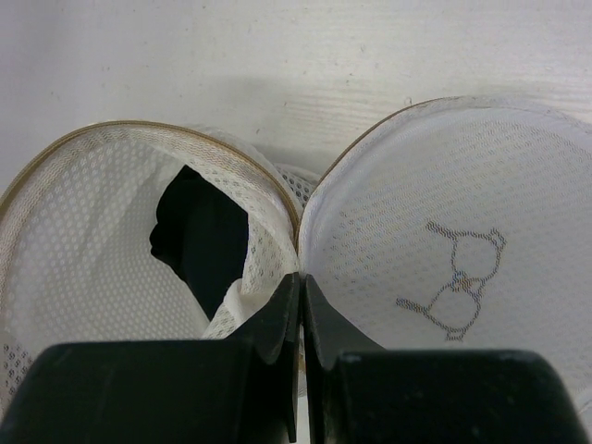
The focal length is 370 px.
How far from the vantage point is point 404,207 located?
163mm

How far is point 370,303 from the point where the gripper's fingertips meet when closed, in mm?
41

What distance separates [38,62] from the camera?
36.2 centimetres

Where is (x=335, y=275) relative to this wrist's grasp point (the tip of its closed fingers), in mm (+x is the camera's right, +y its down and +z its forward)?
(15, 3, 12)

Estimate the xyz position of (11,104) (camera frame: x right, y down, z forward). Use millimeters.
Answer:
(-325, -137, 401)

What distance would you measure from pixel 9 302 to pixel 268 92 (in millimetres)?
184

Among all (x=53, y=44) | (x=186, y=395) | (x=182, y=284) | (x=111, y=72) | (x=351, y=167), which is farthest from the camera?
(x=53, y=44)

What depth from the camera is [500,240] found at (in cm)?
16.5

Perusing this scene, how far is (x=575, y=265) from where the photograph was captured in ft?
0.525

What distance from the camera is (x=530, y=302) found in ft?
0.541

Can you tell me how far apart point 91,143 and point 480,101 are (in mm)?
178

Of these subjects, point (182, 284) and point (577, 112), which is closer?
point (577, 112)

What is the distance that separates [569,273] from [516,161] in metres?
0.056

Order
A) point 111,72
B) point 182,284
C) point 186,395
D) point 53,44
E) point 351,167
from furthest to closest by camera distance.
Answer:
point 53,44
point 111,72
point 182,284
point 351,167
point 186,395

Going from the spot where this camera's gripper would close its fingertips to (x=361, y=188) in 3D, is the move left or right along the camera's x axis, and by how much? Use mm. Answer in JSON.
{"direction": "right", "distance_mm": 26}

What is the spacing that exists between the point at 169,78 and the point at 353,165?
197 mm

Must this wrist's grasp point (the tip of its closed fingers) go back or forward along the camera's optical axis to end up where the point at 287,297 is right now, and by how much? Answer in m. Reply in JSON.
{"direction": "back", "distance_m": 0.036}

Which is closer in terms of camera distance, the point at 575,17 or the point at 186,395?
the point at 186,395

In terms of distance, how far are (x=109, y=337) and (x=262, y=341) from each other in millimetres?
177

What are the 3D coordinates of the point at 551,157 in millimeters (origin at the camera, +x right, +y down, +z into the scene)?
(109, -31, 157)

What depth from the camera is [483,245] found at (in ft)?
0.545

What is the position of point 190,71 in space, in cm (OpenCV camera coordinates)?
(-8.4, -11.5, 26.6)

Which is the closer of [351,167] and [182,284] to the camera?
[351,167]

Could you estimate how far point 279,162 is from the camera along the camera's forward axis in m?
0.240

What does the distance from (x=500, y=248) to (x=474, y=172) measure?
0.037 metres

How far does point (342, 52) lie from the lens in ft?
0.684

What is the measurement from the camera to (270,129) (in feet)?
0.787
